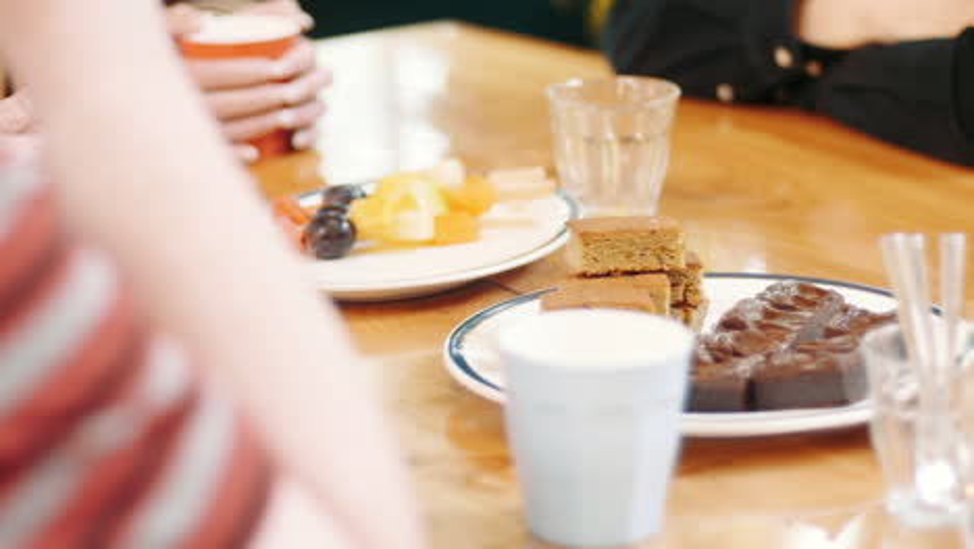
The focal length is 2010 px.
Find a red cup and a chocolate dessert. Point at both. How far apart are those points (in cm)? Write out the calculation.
Red cup: at (246, 46), depth ~ 153.0 cm
Chocolate dessert: at (783, 352), depth ~ 93.7 cm
Gap across the image ~ 38.4 cm
Depth gap = 153.0 - 93.7 = 59.3 cm
Straight-line distance = sqrt(gap across the image**2 + depth gap**2) = sqrt(38.4**2 + 59.3**2) = 70.6 cm
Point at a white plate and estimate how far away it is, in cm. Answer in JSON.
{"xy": [723, 298], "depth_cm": 106.3}
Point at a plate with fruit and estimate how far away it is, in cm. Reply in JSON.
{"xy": [425, 229], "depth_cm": 117.8}
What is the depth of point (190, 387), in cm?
66.4
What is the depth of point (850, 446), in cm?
91.8
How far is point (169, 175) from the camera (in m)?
0.73
